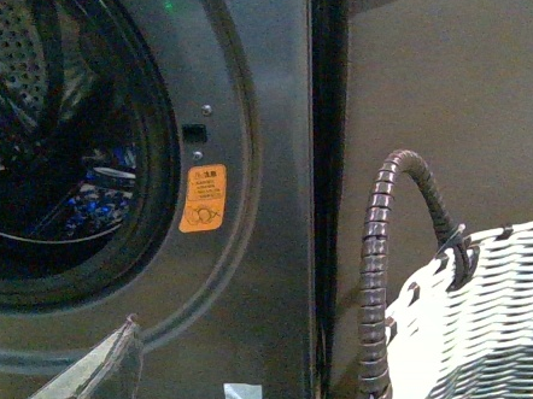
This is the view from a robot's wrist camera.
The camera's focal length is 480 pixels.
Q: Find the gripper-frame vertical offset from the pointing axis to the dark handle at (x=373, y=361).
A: 79 millimetres down.
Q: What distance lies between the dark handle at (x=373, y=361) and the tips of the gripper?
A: 106 millimetres.
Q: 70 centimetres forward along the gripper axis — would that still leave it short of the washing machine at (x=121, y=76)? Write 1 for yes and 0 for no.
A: 0
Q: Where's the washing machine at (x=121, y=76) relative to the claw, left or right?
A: Left.
